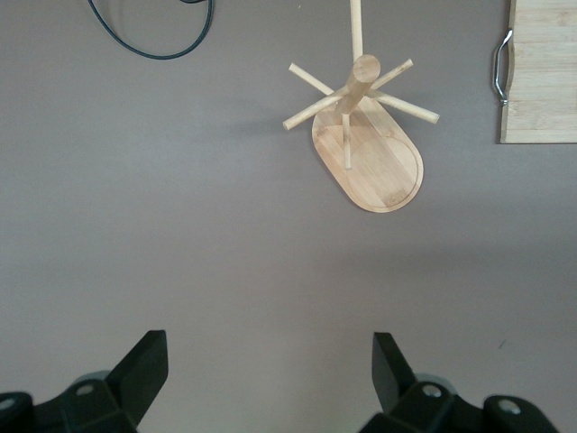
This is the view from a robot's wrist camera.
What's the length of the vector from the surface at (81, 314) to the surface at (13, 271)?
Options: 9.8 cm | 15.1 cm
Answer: 15.1 cm
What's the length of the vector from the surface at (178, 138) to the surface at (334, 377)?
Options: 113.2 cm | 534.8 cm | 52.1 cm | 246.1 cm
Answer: 52.1 cm
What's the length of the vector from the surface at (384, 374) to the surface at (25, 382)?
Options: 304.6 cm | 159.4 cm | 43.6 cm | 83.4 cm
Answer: 83.4 cm
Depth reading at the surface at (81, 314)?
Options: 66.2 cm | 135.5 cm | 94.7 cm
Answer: 66.2 cm
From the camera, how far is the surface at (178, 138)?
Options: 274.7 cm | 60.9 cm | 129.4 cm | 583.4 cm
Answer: 60.9 cm
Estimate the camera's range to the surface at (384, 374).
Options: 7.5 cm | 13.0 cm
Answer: 13.0 cm
